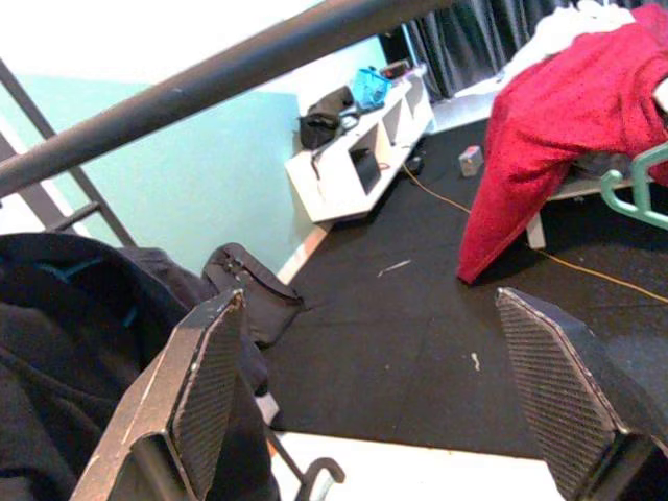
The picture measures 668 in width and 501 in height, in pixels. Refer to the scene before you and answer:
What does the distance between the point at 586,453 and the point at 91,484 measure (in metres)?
0.082

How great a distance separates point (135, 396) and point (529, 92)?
1424 millimetres

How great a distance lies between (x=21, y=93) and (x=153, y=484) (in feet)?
1.632

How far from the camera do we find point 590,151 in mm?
1027

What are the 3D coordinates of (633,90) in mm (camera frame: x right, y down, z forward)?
(713, -371, 1010)

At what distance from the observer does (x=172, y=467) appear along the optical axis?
0.226ft

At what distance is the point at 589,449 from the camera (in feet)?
0.240

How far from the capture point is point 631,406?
69mm

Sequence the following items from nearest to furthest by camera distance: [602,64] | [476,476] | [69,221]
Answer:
[69,221]
[476,476]
[602,64]

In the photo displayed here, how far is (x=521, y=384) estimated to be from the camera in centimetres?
10.1

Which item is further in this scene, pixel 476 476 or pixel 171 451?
pixel 476 476

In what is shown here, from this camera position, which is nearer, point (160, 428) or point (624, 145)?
point (160, 428)

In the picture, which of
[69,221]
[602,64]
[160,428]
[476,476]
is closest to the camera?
[160,428]

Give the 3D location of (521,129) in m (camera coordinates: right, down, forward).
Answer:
(0.502, -0.310, 1.137)

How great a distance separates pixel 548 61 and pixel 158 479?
5.469 ft

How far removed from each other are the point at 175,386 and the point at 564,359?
0.073 meters

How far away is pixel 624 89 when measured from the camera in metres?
1.027

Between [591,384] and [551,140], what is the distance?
45.26 inches

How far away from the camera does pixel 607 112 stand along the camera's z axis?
102.5 cm

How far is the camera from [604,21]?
4.341ft

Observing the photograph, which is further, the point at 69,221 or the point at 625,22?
the point at 625,22

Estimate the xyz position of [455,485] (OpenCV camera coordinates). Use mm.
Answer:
(245, 488, 855)

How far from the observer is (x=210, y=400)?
0.269 feet
